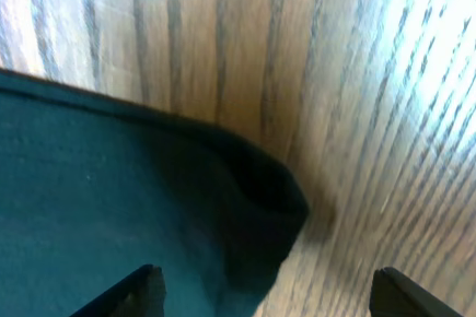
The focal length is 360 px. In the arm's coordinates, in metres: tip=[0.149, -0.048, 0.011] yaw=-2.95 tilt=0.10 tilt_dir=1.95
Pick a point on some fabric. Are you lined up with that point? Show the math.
Fabric: pixel (84, 187)
Where the gripper would land: (265, 229)
Gap right in the image ≈ -0.054 m
Gap up in the image ≈ 0.017 m
Image right, in the arm's axes = (cos(yaw), sin(yaw)) = (cos(-2.95), sin(-2.95)) = (-0.982, -0.190)
Image up, in the arm's axes = (-sin(yaw), cos(yaw)) = (0.190, -0.982)
Move = gap right × image right + gap up × image up = -0.054 × (-0.982, -0.190) + 0.017 × (0.190, -0.982) = (0.056, -0.006) m
New position = tip + move = (0.149, -0.048) + (0.056, -0.006) = (0.205, -0.054) m
Distance to move = √(0.056² + (-0.006)²) = 0.056 m
Lined up (within 0.02 m)? 0.056 ≥ 0.02, so no
